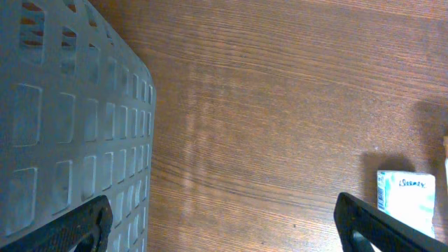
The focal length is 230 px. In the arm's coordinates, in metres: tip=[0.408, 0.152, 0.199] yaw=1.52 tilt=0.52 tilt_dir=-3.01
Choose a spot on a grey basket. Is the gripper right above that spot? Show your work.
Grey basket: pixel (63, 105)
Spot straight below the gripper: (240, 160)
Offset right in the image: about -0.089 m
Offset up in the image: about 0.047 m
Image right, in the arm's axes = (cos(yaw), sin(yaw)) = (cos(1.52), sin(1.52)) = (0.051, 0.999)
Image up, in the arm's axes = (-sin(yaw), cos(yaw)) = (-0.999, 0.051)
Move = offset right * image right + offset up * image up = -0.089 * (0.051, 0.999) + 0.047 * (-0.999, 0.051) = (-0.051, -0.087) m
Target = tip + move = (0.408, 0.152) + (-0.051, -0.087) = (0.357, 0.065) m
Distance to move = sqrt((-0.051)^2 + (-0.087)^2) = 0.101 m
Lined up (within 0.02 m)? 0.101 >= 0.02, so no
